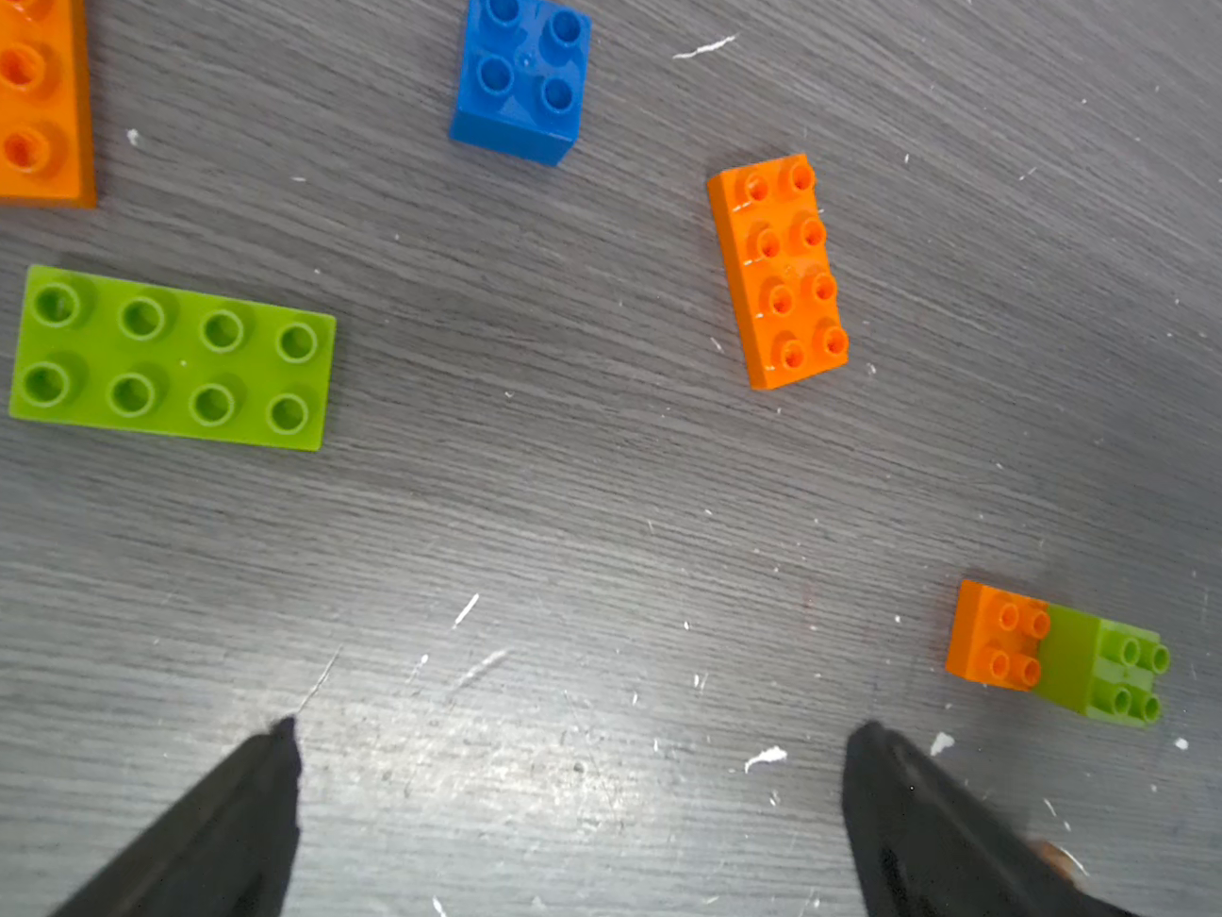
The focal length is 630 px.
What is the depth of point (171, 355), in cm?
14.4
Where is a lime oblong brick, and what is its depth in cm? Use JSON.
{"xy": [173, 356], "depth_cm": 14.4}
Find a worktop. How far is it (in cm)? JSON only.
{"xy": [620, 504], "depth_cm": 18.9}
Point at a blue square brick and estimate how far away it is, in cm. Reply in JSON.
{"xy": [523, 70], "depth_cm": 15.9}
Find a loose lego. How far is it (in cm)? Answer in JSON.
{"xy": [265, 379], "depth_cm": 15.0}
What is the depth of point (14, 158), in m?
0.133
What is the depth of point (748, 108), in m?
0.202
